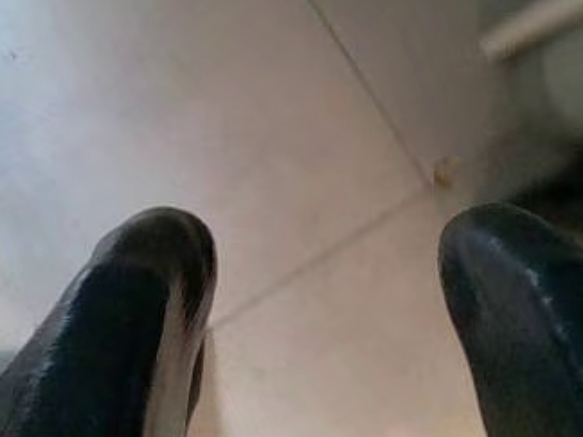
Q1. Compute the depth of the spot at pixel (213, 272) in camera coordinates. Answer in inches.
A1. 4.0in

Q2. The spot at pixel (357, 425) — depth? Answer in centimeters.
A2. 71.0cm

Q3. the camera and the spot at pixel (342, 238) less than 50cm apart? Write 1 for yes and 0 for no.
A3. 0

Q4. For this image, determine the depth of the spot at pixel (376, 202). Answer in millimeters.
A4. 684mm

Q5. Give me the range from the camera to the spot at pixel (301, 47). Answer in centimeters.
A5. 65.8cm

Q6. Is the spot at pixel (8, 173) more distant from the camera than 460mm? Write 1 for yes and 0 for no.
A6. 1

